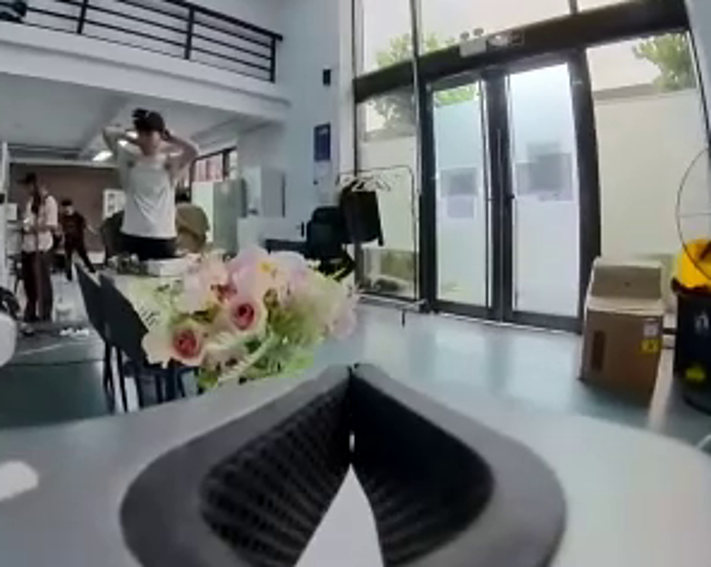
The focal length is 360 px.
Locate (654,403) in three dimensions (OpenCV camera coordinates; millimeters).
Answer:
(1718, 798, 1815)

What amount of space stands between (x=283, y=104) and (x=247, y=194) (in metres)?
1.351

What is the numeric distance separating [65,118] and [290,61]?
337.0 cm

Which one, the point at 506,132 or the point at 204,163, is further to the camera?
the point at 204,163

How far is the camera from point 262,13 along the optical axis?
400.7cm

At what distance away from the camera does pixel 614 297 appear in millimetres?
2223

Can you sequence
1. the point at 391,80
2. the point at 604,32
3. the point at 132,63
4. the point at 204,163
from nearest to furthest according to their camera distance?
the point at 604,32, the point at 132,63, the point at 391,80, the point at 204,163

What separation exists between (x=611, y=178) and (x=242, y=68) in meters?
4.425

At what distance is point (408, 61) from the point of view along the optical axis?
11.064ft

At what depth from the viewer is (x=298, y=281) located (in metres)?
0.390

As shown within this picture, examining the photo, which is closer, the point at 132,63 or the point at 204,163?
the point at 132,63

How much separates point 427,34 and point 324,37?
54.12 inches

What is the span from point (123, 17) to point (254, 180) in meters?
2.579

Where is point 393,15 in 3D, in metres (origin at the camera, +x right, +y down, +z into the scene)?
(0.468, -3.074, 3.412)

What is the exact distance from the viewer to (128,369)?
225.1 centimetres

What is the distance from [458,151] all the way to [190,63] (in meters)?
3.092

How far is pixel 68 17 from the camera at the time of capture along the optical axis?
2382 millimetres

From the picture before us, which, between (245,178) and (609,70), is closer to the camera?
(609,70)

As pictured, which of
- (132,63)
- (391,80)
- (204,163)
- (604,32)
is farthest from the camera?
(204,163)

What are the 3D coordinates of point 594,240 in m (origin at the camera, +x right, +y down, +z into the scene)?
(1.975, -0.267, 2.680)

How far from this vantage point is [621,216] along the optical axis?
99.41 inches

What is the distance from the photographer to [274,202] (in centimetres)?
464.5

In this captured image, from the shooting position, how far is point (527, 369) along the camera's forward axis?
8.144ft
